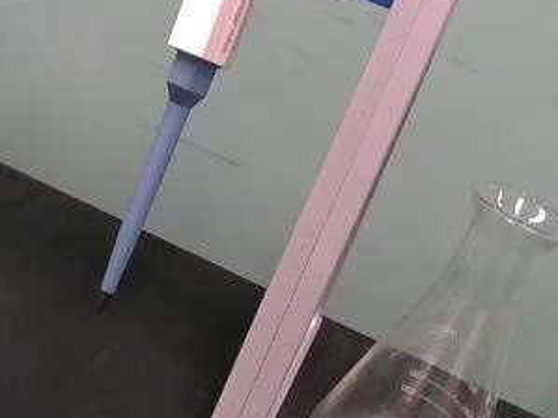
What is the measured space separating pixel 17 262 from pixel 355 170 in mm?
221

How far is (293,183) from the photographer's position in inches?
28.65

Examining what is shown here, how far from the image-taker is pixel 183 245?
782 millimetres

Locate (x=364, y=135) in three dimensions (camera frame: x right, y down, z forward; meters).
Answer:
(0.032, -0.028, 0.280)

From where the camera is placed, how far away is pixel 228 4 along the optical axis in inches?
10.47

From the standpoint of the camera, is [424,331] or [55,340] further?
[55,340]

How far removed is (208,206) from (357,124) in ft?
1.621

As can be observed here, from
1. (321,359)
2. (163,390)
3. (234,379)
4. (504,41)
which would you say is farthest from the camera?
(504,41)

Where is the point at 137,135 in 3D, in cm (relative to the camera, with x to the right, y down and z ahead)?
(-14.8, -7.6, 76.4)

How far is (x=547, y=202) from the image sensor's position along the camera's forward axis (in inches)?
26.00

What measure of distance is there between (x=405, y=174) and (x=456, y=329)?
0.401 meters

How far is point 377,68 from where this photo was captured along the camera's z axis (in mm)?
278

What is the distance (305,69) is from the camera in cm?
69.2

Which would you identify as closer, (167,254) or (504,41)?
(167,254)

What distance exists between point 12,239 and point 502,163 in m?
0.430

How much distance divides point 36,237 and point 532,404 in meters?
0.510

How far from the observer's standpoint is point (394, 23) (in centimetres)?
27.7

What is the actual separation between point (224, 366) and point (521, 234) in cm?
17.5

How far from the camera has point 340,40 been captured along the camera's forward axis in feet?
2.211

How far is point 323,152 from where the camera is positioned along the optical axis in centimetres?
71.0

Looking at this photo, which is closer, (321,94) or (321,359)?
(321,359)

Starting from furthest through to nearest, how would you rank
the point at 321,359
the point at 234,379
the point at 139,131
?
the point at 139,131 → the point at 321,359 → the point at 234,379

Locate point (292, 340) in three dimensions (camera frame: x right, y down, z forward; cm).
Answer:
(0.5, 5.3, 29.2)
